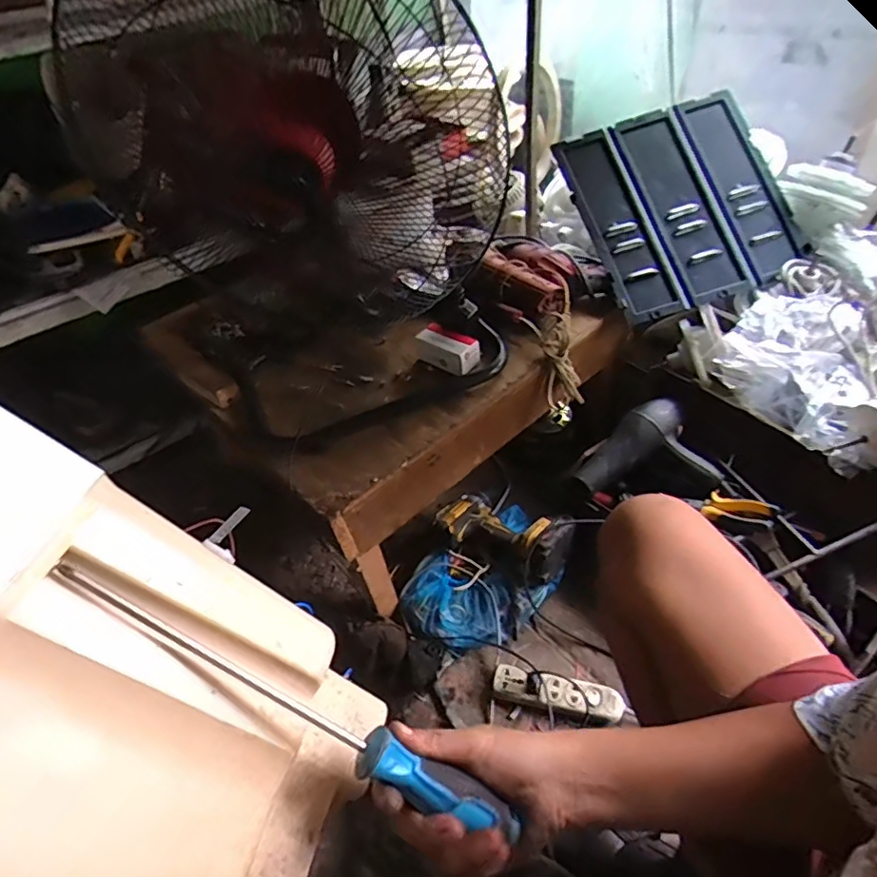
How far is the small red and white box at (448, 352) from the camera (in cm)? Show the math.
Edge pixels: (414, 337), (480, 361)
True span ≈ 11.0 cm
Span in the image = √((480 - 414)² + (361 - 337)²) = 70 px
Focal length ≈ 560 px
Depth = focal length × true span / span in the image = 560 × 11.0 / 70 = 88.0 cm
